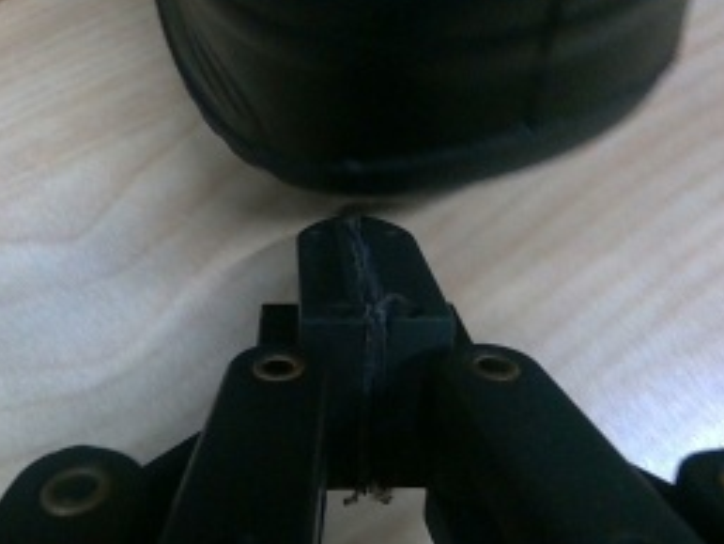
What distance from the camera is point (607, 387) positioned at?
111 mm

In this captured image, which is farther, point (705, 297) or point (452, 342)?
point (705, 297)

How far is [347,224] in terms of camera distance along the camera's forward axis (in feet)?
0.314

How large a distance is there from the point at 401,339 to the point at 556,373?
0.045 meters

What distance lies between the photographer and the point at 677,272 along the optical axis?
11.8cm

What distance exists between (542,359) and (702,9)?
3.26 inches

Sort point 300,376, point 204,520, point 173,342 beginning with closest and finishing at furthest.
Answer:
point 204,520 < point 300,376 < point 173,342

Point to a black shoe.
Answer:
(429, 40)

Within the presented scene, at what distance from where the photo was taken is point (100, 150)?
12.0 centimetres

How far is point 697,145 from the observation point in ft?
0.410

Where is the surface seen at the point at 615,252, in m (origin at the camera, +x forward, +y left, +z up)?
(0.118, -0.046, 0.004)

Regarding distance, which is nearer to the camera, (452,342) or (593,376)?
(452,342)

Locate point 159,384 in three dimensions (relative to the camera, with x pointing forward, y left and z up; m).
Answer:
(0.108, 0.037, -0.020)

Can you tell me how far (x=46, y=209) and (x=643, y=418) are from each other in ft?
0.383

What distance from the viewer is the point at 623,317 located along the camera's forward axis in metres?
0.115

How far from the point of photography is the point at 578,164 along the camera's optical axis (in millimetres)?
123

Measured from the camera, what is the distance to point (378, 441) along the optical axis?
0.271 ft
